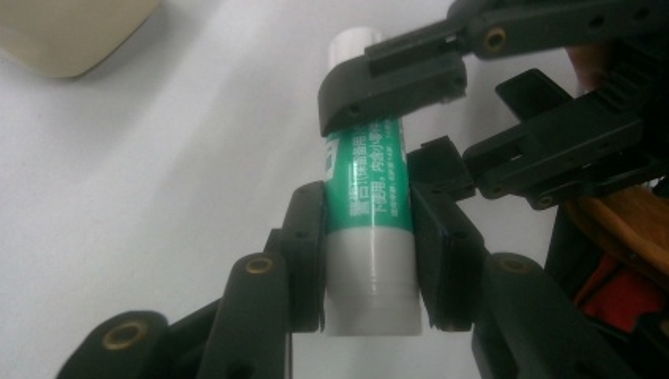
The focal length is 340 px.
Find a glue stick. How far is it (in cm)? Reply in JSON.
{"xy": [373, 308], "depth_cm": 7.2}
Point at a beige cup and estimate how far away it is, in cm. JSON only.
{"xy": [62, 35], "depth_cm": 14.4}
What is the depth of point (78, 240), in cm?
15.3
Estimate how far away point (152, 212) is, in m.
0.163
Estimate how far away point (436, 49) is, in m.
0.103
